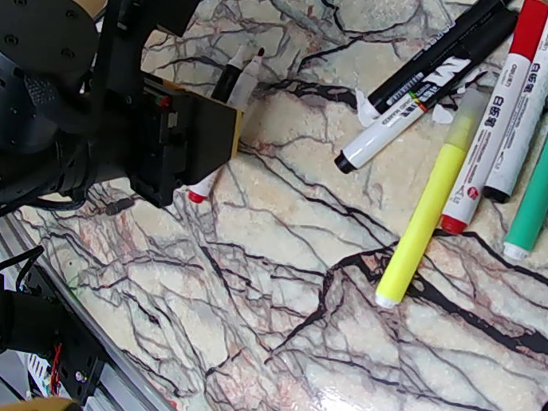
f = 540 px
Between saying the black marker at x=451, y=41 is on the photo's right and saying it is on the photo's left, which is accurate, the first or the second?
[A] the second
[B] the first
[B]
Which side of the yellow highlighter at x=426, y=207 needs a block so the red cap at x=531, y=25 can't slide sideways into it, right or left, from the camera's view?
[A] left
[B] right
[B]
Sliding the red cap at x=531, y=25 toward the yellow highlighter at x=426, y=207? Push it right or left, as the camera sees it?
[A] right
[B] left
[B]
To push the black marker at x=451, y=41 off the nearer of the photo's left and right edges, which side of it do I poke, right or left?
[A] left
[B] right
[A]
